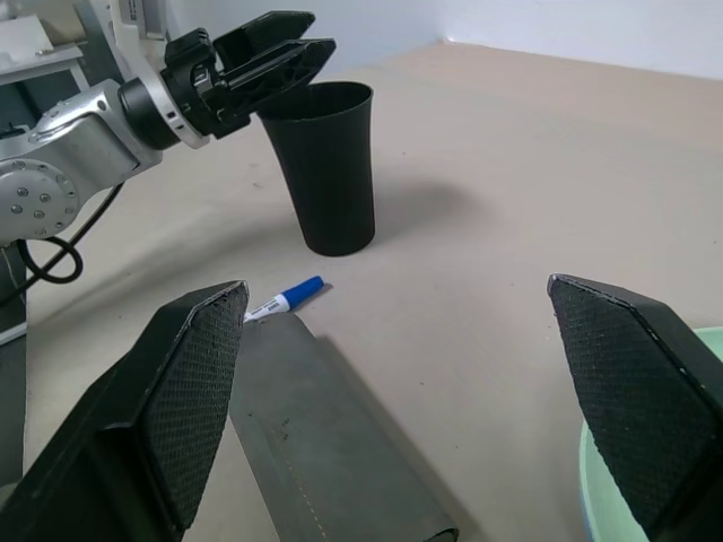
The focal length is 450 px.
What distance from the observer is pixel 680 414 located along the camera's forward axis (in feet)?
0.204

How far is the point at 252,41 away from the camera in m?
0.295

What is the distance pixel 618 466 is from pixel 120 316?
0.336 metres

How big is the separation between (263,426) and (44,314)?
0.792ft

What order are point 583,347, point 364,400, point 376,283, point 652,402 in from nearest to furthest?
point 652,402 < point 583,347 < point 364,400 < point 376,283

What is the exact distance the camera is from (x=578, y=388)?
0.089 m

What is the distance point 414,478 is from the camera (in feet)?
0.611

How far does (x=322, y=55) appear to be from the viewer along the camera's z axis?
27.0 centimetres

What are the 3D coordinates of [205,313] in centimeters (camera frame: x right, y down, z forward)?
(-2.6, 0.8, 7.8)

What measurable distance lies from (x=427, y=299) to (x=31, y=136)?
0.272m

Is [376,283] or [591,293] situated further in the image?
[376,283]

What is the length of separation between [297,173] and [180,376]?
0.840 feet

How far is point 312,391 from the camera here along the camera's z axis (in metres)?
0.229

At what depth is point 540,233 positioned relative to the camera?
340 mm

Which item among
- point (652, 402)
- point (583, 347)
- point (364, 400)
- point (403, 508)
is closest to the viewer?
point (652, 402)

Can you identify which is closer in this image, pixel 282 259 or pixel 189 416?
pixel 189 416

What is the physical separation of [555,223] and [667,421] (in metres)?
0.310

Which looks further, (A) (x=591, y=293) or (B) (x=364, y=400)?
(B) (x=364, y=400)

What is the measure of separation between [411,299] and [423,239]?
7.0 cm

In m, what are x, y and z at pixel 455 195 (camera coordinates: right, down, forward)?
(0.092, -0.066, 0.400)

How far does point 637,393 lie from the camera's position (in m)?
0.071

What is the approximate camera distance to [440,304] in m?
0.295

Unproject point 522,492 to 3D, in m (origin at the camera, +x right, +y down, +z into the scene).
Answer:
(0.074, 0.097, 0.192)
